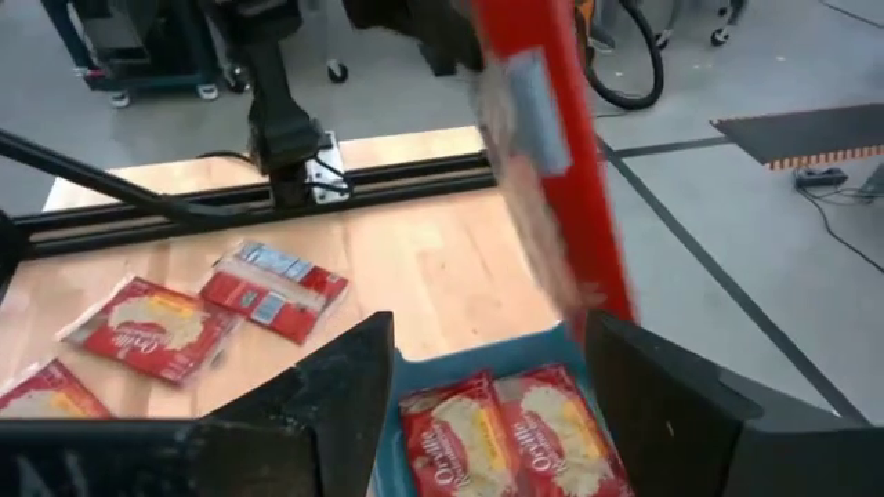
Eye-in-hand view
| finger alignment to the bag at pixel column 544, row 152 | Right: 0.7 in, up: 1.5 in. |
| jaw tips to the bag at pixel column 544, row 152 forward along the gripper's axis | 1.1 in. |
